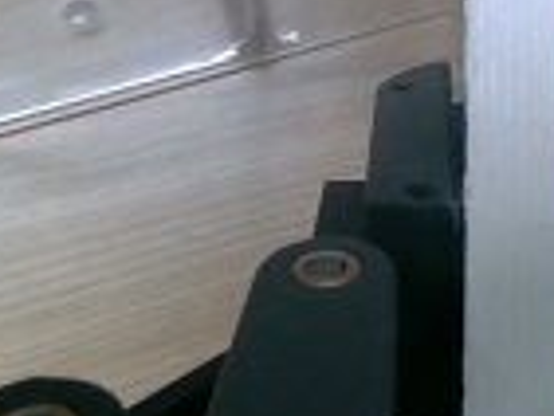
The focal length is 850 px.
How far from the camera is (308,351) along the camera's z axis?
6.6 cm

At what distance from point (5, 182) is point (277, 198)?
6.6 cm

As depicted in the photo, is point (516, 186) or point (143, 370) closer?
point (516, 186)

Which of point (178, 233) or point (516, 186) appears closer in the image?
point (516, 186)

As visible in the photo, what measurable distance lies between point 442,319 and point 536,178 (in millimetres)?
16

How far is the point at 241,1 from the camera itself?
0.223 meters

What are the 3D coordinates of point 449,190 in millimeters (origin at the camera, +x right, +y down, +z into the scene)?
(17, -2, 80)

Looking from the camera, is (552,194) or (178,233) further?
(178,233)

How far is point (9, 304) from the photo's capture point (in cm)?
22.1

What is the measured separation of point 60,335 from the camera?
221mm

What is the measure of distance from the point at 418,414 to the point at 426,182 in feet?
0.074

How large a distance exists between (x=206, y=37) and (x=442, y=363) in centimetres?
15.6

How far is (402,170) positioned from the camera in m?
0.085

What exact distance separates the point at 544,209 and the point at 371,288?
19 millimetres

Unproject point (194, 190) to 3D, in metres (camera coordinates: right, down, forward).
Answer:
(-0.020, -0.005, 0.222)

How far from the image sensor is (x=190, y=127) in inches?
8.76

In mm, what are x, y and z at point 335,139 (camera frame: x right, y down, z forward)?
(16, -18, 222)

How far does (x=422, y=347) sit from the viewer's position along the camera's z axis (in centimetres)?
8.3

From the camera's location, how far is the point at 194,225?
221mm

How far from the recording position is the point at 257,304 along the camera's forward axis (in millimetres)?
72
